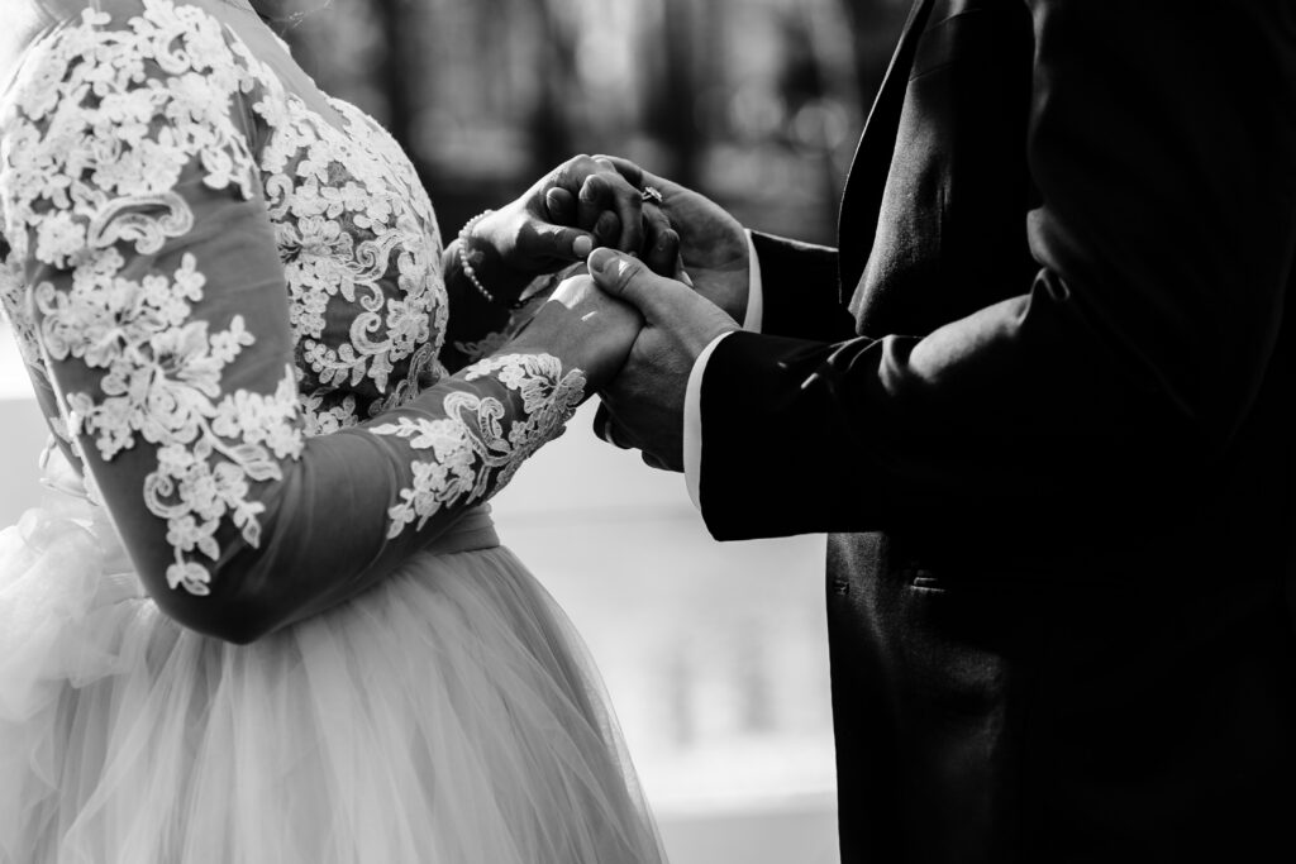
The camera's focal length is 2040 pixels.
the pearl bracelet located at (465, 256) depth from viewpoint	1.27 meters
